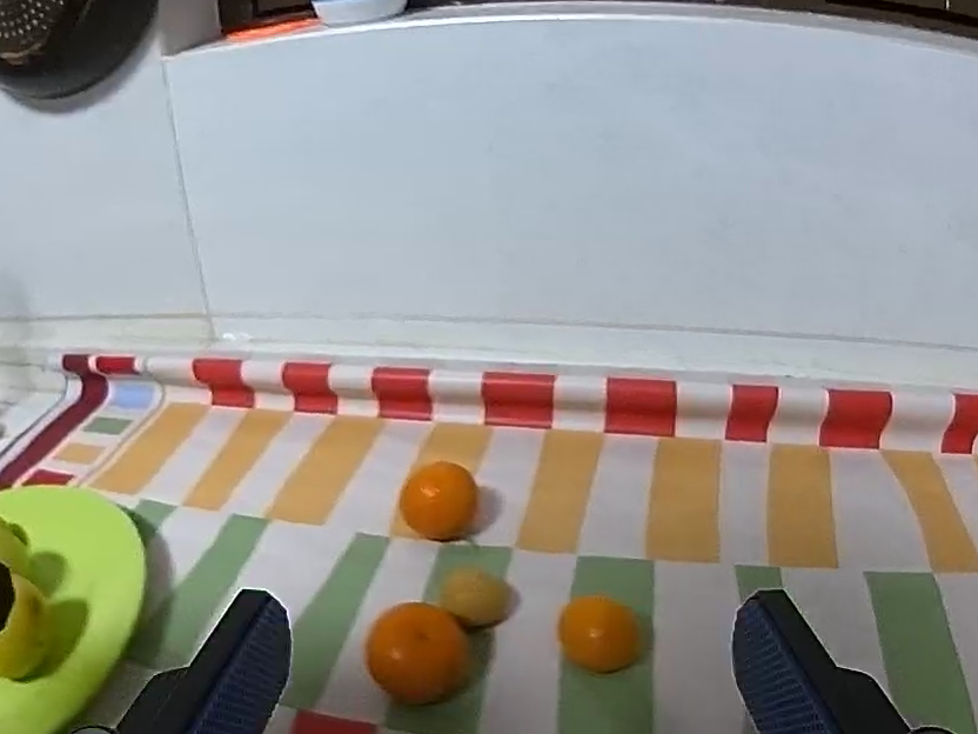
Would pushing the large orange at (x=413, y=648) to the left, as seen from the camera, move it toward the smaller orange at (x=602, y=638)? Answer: No.
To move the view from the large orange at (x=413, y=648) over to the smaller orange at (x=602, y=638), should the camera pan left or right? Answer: Right.
